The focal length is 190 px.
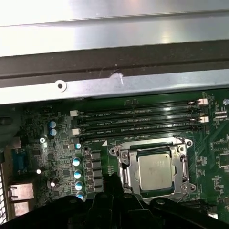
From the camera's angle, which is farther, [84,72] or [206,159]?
[206,159]

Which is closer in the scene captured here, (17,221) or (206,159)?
(17,221)

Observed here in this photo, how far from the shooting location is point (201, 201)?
0.776 feet

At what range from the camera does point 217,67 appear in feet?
0.269

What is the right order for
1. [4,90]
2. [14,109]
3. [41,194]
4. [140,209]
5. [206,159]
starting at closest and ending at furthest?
[4,90], [140,209], [14,109], [41,194], [206,159]

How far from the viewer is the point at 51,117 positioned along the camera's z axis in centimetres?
21.9

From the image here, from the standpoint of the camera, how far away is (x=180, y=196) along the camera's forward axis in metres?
0.234

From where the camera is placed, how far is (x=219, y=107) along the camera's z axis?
24.3 centimetres

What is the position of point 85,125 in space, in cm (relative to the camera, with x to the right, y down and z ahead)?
(-3.4, 1.3, 22.0)

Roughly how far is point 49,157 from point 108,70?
174 millimetres

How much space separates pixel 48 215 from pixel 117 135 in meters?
0.144

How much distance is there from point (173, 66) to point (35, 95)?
58 millimetres

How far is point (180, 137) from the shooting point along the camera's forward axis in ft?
0.773

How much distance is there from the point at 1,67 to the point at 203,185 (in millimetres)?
254

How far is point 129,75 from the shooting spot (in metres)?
0.078

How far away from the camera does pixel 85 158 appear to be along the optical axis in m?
0.223

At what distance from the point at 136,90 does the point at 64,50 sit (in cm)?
3.3

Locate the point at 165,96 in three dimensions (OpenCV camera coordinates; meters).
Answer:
(0.061, -0.021, 0.233)

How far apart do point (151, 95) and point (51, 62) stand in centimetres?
17.3

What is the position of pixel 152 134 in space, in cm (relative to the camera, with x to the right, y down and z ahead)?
(4.6, 2.5, 23.2)

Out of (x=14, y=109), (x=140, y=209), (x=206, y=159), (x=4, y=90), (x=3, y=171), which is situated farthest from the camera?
(x=206, y=159)

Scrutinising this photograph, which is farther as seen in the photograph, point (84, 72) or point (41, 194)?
point (41, 194)

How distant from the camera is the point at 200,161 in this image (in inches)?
9.47
